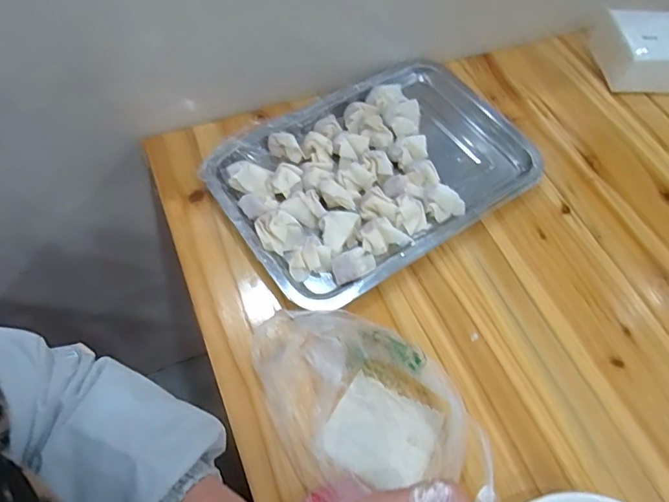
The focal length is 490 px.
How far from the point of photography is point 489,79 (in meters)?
0.58

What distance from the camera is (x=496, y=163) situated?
1.650ft

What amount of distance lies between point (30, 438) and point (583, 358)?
1.374 ft

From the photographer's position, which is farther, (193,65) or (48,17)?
(193,65)

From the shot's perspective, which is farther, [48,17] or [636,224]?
[636,224]

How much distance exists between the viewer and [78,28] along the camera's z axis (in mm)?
388

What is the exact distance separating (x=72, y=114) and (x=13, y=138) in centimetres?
5.8

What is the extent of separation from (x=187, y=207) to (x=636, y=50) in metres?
0.53

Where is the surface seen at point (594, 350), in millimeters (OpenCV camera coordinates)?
(227, 87, 429)

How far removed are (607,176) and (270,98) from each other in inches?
14.68

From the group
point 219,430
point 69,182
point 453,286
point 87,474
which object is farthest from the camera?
point 69,182

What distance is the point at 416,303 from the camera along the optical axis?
0.44 m

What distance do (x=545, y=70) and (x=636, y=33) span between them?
102 millimetres

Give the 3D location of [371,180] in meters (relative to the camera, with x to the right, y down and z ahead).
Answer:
(0.035, -0.068, 0.473)

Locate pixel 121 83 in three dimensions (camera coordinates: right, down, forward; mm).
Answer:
(-195, -154, 450)

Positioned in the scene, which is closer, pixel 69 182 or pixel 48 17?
pixel 48 17

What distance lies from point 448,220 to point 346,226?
0.323 feet

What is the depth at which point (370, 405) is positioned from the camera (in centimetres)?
38.7

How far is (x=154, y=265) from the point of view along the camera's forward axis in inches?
27.43

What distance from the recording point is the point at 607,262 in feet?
1.54

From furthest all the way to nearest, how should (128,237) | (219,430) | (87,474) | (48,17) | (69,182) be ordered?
(128,237)
(69,182)
(48,17)
(219,430)
(87,474)

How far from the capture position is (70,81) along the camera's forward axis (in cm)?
42.8

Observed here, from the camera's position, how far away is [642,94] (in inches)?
23.35
